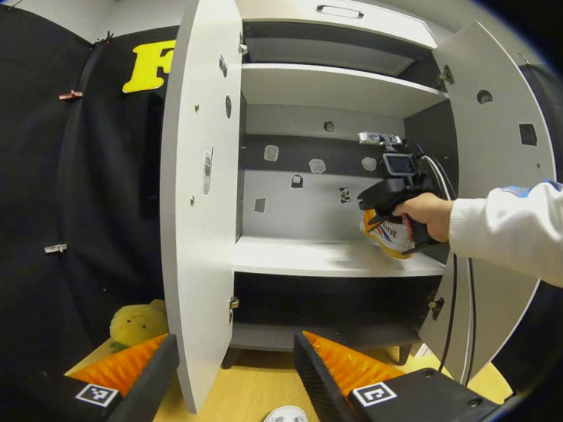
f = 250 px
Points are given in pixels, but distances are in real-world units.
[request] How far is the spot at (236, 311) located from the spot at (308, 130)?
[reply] About 593 millimetres
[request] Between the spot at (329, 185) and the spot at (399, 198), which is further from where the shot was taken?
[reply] The spot at (329, 185)
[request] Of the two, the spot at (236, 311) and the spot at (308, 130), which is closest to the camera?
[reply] The spot at (236, 311)
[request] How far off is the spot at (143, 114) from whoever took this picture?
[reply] About 758 millimetres
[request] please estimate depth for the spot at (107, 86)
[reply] About 701 millimetres
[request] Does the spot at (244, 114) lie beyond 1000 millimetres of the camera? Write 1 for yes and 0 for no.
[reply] 0
